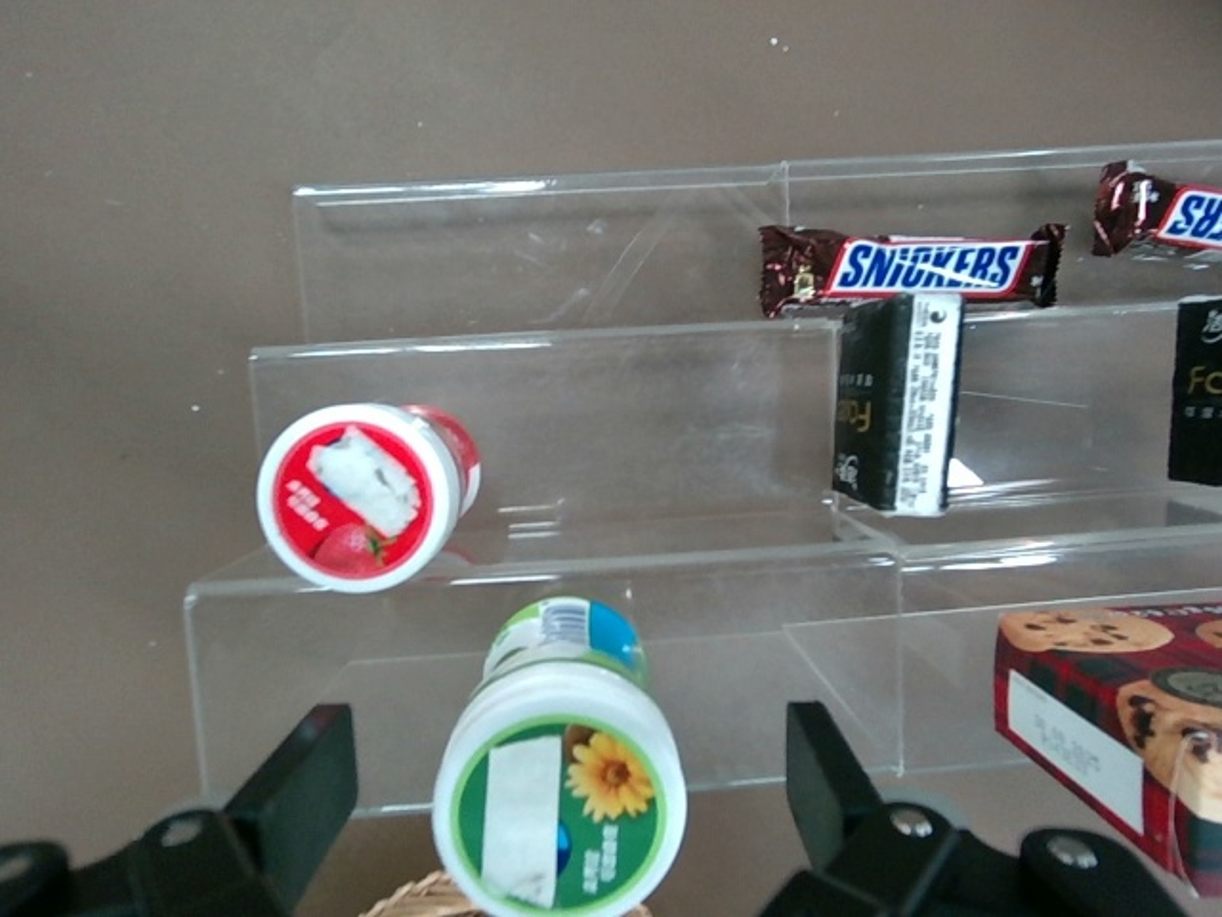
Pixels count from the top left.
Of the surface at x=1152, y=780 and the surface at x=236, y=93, the surface at x=1152, y=780 is higher.
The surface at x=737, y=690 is 5.5 in above the tabletop.
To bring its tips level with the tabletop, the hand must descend 9.1 in.
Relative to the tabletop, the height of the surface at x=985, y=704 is 5.8 in.
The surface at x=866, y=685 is 5.6 in above the tabletop.
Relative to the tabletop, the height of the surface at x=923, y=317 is 5.6 in.
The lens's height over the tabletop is 15.0 in.
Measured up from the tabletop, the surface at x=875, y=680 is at 5.6 in.
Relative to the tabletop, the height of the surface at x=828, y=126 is 0.0 in.
